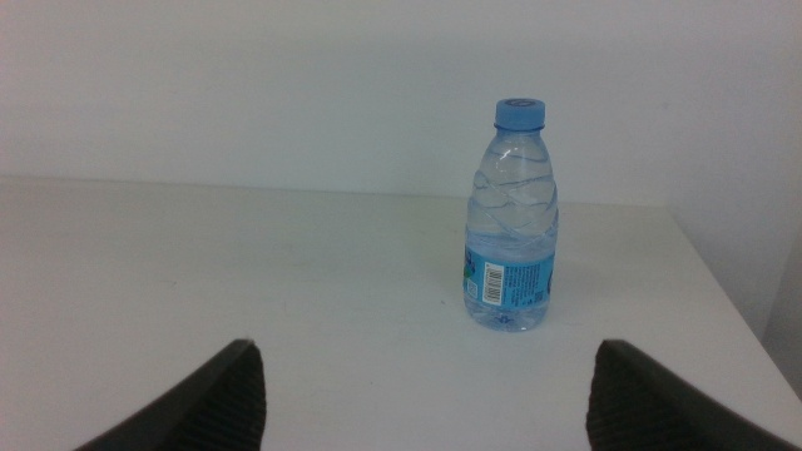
Relative to my gripper, is the bottle on the left or the right?
=> Confirmed: right.
how far do I still have to push forward to be even with the bottle
=> It's 0.260 meters.
